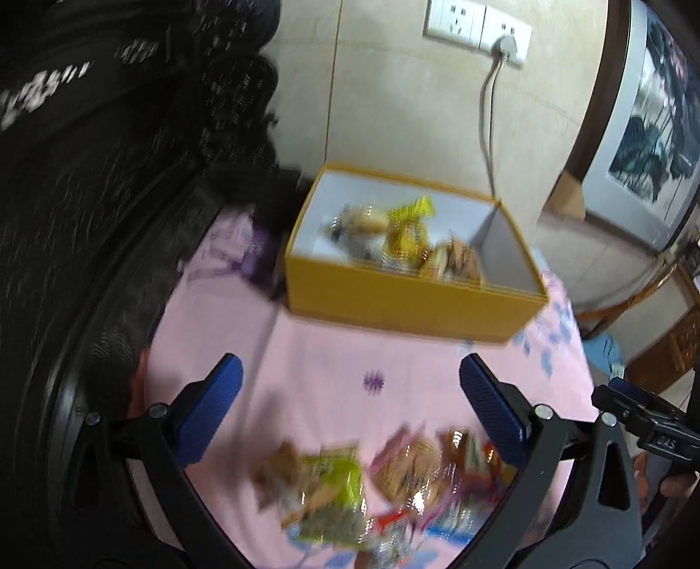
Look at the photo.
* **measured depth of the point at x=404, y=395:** 30.0 cm
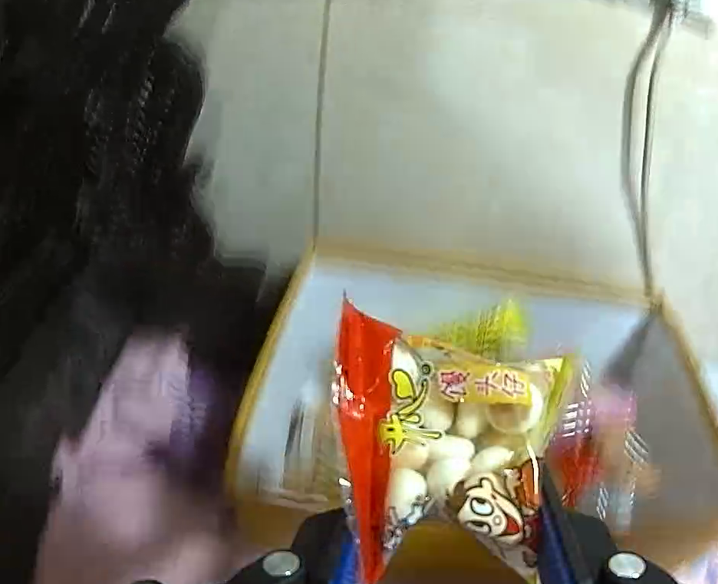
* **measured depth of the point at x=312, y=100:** 36.0 cm
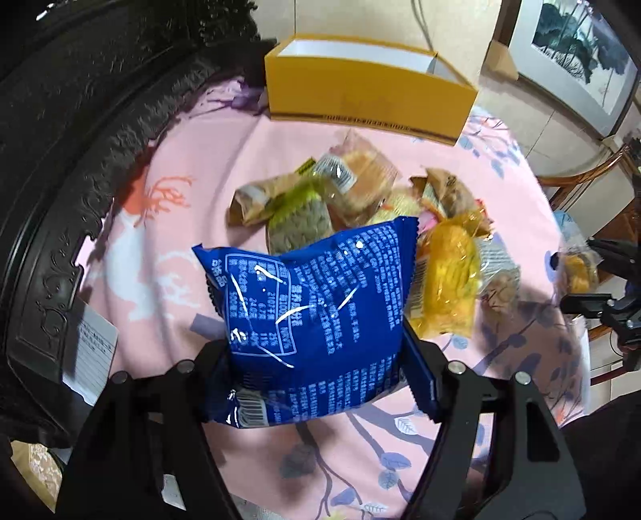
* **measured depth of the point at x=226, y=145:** 33.5 cm
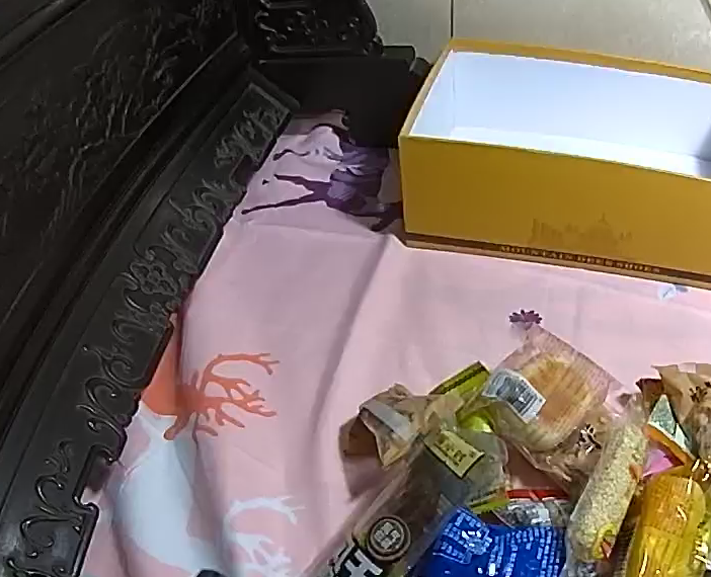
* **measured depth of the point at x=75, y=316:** 41.8 cm
